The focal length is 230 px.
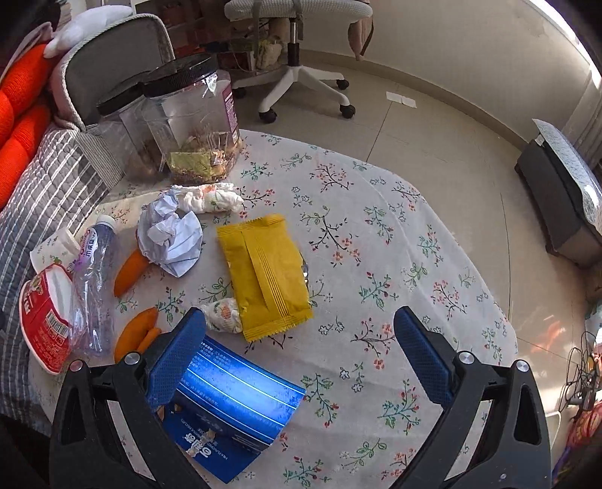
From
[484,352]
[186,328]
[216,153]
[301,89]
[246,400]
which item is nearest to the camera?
[186,328]

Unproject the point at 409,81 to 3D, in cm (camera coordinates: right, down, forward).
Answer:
(67.7, -103.1, 106.7)

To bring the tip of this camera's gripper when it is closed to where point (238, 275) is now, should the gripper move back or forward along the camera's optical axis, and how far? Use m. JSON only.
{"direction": "forward", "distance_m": 0.071}

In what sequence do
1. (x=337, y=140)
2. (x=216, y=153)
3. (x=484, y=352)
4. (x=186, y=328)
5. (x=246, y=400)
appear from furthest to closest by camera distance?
(x=337, y=140), (x=216, y=153), (x=484, y=352), (x=246, y=400), (x=186, y=328)

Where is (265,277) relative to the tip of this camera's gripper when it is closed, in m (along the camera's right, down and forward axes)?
(-0.031, -0.011, 0.060)

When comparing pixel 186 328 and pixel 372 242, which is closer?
pixel 186 328

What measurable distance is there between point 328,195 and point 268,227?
3.47 inches

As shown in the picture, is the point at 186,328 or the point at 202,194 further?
the point at 202,194

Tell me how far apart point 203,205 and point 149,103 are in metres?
0.140

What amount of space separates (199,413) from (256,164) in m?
0.297

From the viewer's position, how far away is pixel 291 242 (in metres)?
0.229

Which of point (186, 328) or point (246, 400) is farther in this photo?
point (246, 400)

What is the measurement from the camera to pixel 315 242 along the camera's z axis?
246 mm

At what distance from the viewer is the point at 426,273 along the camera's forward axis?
24.5cm

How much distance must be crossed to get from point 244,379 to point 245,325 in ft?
0.146

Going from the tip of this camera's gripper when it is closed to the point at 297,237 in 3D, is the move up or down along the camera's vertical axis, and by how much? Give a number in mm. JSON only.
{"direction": "up", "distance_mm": 45}

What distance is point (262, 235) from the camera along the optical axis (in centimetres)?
22.5

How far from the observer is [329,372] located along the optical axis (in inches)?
7.22

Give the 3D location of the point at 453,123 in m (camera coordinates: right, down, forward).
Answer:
(0.816, -0.657, 0.916)

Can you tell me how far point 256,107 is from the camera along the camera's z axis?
33.09 inches

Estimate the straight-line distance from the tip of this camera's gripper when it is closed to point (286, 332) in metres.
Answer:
0.085

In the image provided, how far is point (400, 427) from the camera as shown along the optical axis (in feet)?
0.491

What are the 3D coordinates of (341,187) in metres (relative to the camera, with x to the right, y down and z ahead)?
(0.051, -0.073, 0.283)

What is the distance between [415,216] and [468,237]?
1.533ft

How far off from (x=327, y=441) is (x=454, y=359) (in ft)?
0.527

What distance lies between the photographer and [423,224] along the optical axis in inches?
10.76

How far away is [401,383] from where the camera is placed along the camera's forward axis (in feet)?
0.571
